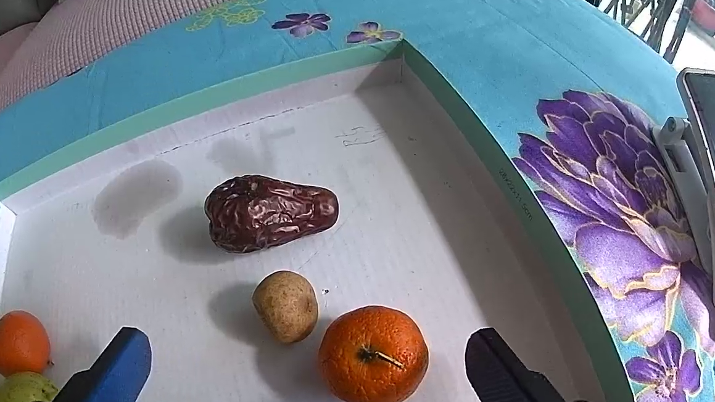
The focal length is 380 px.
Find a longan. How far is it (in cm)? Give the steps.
Pixel: (286, 307)
Opposite edges: (270, 275), (306, 336)
Size in pixels = √((306 - 270)² + (336 - 275)²) = 71 px
Physical size ≈ 2.6 cm
Depth = focal length × physical size / size in pixels = 380 × 2.6 / 71 = 13.9 cm
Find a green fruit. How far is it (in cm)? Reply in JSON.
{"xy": [19, 395], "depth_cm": 11.3}
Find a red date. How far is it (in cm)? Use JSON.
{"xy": [271, 212], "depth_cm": 15.2}
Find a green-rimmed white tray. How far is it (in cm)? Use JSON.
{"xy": [163, 267], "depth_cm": 17.6}
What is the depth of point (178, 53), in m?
0.293
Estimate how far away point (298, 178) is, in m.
0.192
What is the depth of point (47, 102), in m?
0.302
